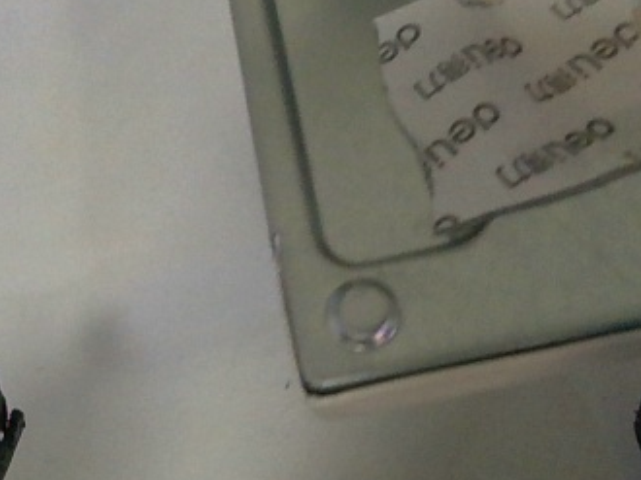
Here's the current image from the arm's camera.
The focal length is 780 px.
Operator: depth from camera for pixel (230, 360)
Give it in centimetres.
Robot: Close to 12.9 centimetres.
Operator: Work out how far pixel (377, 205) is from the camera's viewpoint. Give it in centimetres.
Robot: About 8.3 centimetres from the camera.
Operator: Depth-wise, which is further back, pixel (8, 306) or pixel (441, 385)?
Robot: Pixel (8, 306) is the more distant one.
